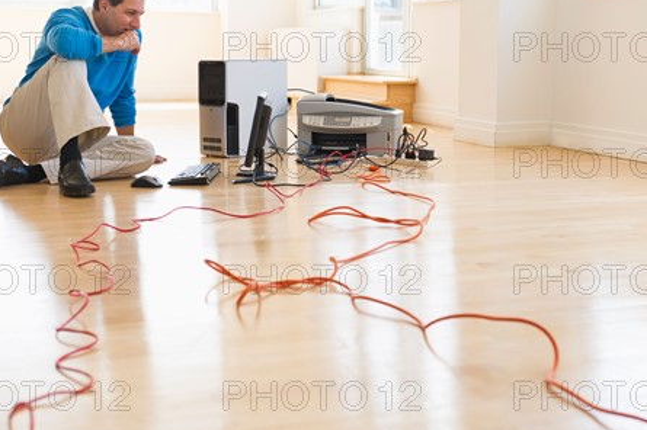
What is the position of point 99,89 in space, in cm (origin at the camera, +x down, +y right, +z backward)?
(-44, -78, -345)

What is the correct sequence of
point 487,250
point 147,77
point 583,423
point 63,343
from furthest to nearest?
point 147,77 > point 487,250 > point 63,343 > point 583,423

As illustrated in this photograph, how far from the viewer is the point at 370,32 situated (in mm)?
7120

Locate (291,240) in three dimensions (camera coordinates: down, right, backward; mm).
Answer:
(64, -80, -2475)

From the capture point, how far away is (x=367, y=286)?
202cm

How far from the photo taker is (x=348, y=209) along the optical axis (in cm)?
290

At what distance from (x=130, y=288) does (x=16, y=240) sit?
64 centimetres

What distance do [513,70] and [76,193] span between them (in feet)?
7.86

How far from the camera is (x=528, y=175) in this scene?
3.74m

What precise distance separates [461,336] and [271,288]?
1.53 ft

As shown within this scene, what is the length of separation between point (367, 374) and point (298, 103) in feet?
9.08

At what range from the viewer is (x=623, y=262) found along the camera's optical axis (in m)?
2.25

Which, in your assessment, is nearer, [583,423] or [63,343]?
[583,423]

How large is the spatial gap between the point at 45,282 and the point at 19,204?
1052 mm

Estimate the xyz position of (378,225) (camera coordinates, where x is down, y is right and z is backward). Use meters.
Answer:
(0.03, 0.15, -2.68)

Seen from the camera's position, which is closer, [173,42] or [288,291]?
[288,291]

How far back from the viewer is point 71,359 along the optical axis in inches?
61.5

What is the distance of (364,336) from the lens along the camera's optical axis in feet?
5.52

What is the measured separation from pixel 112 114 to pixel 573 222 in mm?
1829

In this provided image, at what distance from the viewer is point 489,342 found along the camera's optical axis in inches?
64.8

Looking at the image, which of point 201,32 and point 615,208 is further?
point 201,32

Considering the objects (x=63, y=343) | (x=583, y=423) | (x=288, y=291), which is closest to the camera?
(x=583, y=423)

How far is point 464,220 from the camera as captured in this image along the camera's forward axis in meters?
2.78
